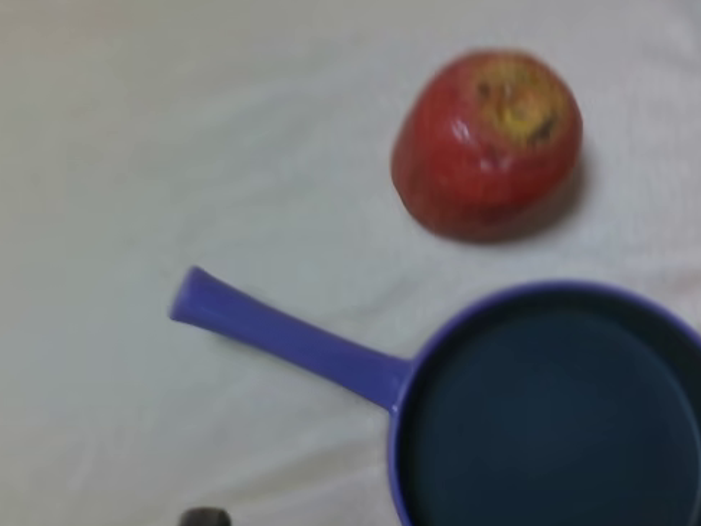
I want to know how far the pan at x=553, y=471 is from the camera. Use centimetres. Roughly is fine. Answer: 37cm
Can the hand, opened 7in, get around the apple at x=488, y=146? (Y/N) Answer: Y
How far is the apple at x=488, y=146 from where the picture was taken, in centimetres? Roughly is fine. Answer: 34cm
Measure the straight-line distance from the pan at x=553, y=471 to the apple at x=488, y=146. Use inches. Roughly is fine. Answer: 6in
